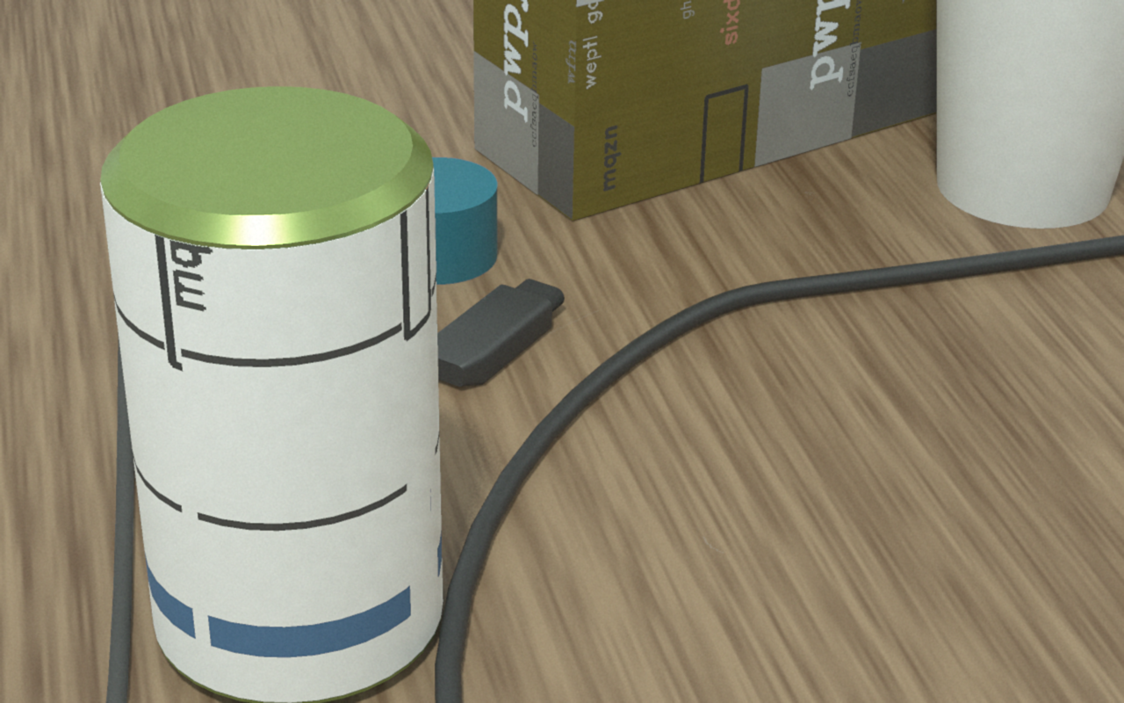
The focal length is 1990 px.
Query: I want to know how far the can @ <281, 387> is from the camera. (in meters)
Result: 0.388 meters
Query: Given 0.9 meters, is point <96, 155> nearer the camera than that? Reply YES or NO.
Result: YES
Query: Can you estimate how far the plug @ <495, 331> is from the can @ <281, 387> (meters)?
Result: 0.168 meters
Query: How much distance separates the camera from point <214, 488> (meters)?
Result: 0.403 meters
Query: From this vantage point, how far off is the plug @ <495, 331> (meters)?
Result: 0.551 meters
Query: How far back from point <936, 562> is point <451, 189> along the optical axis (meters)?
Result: 0.110 meters
